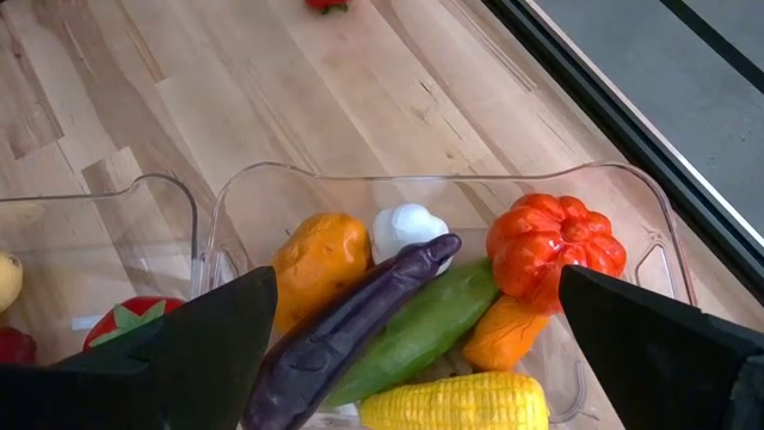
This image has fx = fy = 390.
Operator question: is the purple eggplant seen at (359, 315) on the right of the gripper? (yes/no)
No

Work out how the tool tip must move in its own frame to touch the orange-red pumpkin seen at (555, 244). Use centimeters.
Go 8.7 centimetres to the right, 3.8 centimetres down and 11.0 centimetres forward.

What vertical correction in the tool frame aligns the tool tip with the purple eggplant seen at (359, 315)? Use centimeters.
I'd say 7.6 centimetres down.

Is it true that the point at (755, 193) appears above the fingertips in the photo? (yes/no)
Yes.

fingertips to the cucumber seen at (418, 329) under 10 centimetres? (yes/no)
No

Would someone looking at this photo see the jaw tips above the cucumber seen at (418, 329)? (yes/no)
Yes.

